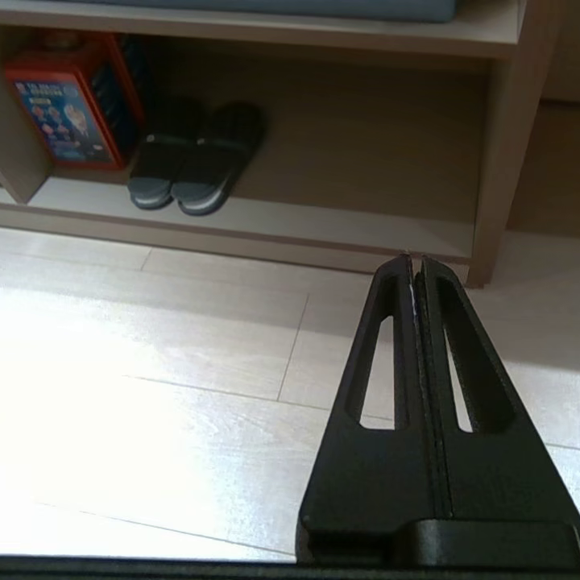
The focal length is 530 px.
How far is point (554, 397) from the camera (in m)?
0.774
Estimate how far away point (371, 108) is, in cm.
104.8
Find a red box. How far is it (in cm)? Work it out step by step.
Location: (64, 81)
Edges: (34, 125), (121, 89)
Span in pixels = sqrt((121 - 34)**2 + (125 - 89)**2) = 94 px
Actual span ~ 15.9 cm
Distance from the camera = focal length * actual span / span in pixels = 530 * 15.9 / 94 = 89.6 cm
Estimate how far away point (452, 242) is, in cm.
85.0
